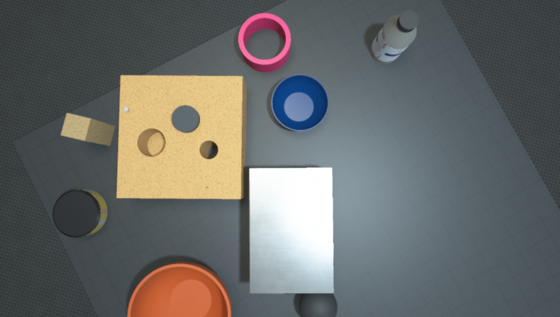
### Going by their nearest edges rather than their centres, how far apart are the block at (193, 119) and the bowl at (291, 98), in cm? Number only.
4.8

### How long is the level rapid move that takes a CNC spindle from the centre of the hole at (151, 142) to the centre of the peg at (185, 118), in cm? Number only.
7.0

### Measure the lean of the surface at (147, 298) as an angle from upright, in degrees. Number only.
29

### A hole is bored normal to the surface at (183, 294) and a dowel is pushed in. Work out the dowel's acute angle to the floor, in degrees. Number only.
90

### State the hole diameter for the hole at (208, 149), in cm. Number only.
3.1

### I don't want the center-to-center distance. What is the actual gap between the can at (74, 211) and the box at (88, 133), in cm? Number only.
8.6

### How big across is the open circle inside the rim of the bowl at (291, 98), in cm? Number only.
9.9

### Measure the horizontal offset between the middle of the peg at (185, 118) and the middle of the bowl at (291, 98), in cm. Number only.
19.4

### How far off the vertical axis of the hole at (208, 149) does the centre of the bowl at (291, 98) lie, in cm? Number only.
17.6

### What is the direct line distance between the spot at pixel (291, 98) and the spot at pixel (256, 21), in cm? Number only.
15.1

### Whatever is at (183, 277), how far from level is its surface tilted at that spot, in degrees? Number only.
40

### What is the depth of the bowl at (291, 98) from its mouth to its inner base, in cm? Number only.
3.8

